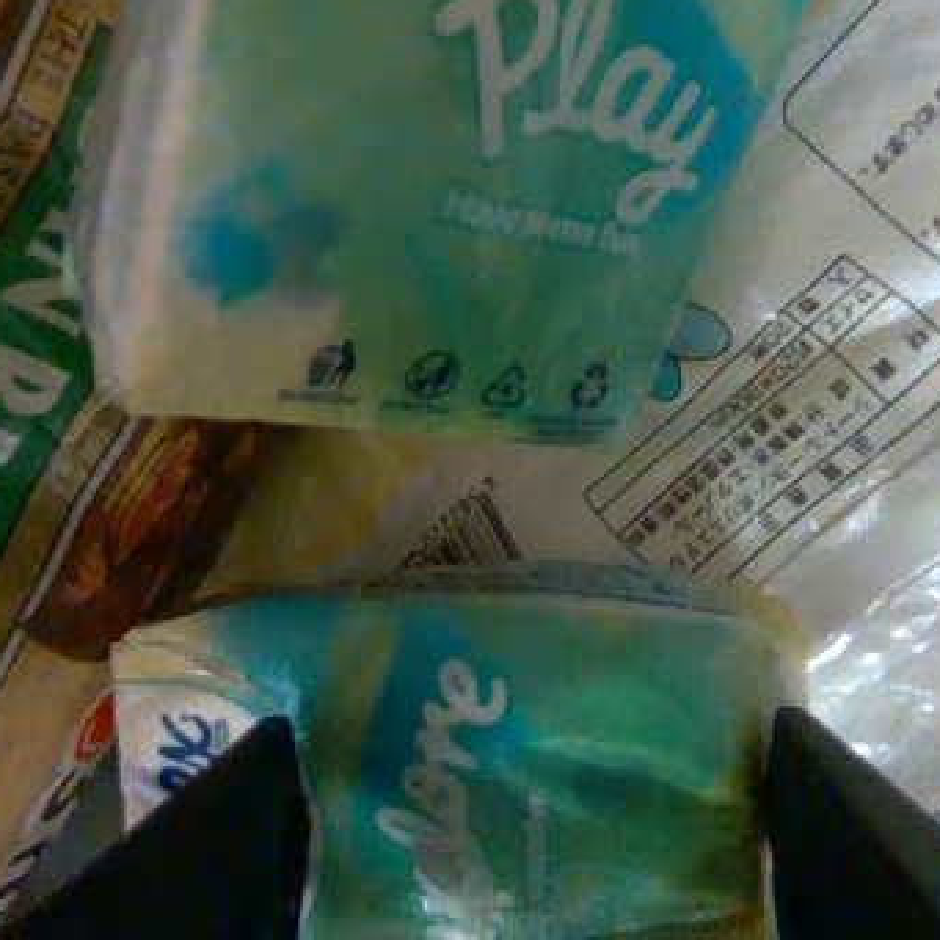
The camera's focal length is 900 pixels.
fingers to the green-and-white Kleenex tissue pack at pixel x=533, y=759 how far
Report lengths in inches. About 0.6 in.
